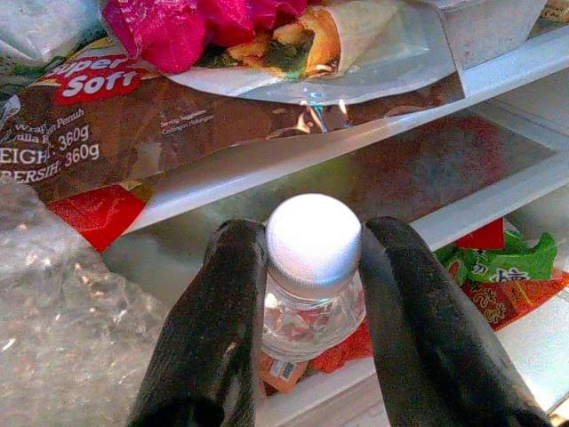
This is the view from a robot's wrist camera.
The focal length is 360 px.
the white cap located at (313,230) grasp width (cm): 2.4
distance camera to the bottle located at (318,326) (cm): 13.0
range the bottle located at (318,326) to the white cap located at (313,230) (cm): 4.9
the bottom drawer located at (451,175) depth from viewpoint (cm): 39.8
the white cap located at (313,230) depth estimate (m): 0.096
